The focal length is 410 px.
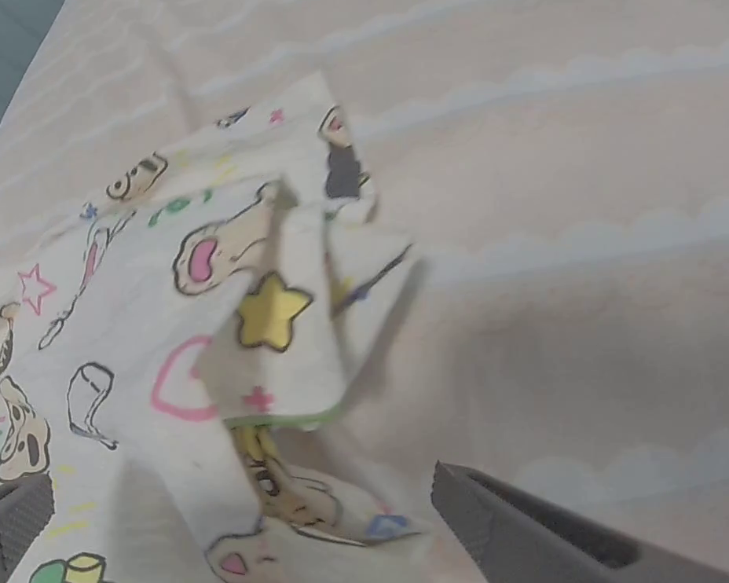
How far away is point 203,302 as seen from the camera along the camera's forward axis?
9.1cm

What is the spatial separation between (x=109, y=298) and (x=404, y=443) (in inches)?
4.16

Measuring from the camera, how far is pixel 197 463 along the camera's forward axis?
78 mm

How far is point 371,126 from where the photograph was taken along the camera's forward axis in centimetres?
18.7

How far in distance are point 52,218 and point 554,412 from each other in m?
0.328

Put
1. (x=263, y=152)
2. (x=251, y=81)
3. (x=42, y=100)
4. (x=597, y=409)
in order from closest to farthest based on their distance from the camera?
(x=597, y=409), (x=263, y=152), (x=251, y=81), (x=42, y=100)

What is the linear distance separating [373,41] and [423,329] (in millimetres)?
164

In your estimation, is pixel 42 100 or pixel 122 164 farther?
pixel 42 100

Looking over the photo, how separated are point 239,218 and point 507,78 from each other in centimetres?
14.9

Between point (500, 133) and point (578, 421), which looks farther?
point (500, 133)

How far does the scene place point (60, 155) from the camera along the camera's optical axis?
274mm

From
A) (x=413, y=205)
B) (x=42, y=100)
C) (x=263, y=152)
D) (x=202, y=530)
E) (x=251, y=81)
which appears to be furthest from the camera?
(x=42, y=100)

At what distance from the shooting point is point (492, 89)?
178 millimetres

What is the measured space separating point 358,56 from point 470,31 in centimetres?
6.1

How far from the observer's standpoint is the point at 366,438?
13.8 centimetres

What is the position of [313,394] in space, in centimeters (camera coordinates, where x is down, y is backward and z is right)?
(2.4, -9.3, -1.1)

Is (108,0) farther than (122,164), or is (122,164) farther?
(108,0)

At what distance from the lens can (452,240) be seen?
0.158 metres

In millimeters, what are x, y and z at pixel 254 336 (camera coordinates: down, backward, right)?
(11, -92, -25)

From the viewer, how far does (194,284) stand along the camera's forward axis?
9.5 cm

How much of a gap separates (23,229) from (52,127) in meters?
0.132

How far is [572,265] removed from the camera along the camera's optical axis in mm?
144

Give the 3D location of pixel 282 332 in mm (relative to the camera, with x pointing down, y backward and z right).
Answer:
(10, -95, -19)
